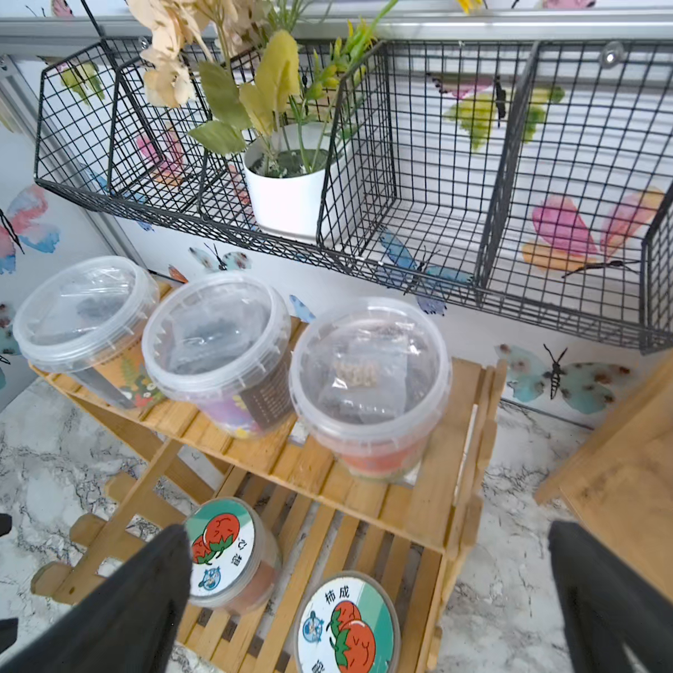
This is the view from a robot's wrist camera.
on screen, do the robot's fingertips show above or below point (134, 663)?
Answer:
above
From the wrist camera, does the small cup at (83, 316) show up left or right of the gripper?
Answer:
left
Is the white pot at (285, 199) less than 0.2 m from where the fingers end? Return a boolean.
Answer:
false
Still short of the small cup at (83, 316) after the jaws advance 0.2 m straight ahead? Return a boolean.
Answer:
false
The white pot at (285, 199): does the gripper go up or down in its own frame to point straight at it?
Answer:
up
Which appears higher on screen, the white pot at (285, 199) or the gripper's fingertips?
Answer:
the white pot at (285, 199)
